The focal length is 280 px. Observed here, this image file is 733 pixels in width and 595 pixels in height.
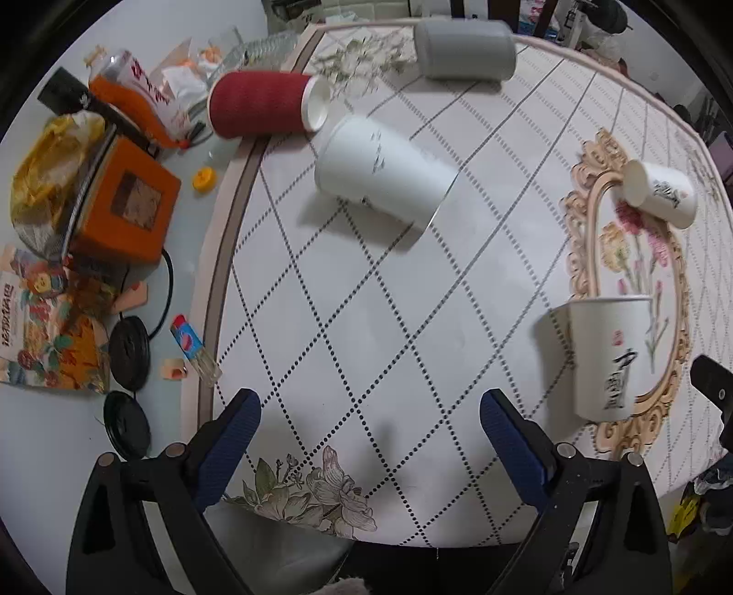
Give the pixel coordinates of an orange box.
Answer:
(124,206)

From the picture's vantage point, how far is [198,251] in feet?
0.832

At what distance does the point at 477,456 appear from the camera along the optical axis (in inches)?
7.35

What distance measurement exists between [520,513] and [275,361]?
254mm

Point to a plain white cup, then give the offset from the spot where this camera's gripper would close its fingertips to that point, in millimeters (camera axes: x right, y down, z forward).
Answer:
(383, 172), offset (10, -126, 39)

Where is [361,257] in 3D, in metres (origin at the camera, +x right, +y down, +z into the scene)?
(-0.005, -0.042, 0.222)

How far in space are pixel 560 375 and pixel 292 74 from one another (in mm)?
361

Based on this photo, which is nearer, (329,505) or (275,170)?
(329,505)

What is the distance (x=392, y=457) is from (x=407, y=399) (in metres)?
0.048

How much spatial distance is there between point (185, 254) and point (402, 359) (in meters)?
0.251

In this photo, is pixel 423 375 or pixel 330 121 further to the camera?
pixel 330 121

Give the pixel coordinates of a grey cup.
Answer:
(465,48)

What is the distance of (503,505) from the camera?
17.5 centimetres

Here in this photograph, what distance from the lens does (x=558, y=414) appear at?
0.594ft

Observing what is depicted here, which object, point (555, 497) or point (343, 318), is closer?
point (555, 497)

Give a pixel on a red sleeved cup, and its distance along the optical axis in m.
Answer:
(266,110), 0.203 m

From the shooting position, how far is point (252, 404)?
103 mm

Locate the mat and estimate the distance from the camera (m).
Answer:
(367, 321), 0.214 m

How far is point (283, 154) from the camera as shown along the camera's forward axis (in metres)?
0.250

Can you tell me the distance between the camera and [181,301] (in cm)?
24.8

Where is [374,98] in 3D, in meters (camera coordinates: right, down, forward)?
(0.007, -0.235, 0.248)

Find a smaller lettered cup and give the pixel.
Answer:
[662,192]

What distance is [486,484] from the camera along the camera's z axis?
18.1 centimetres
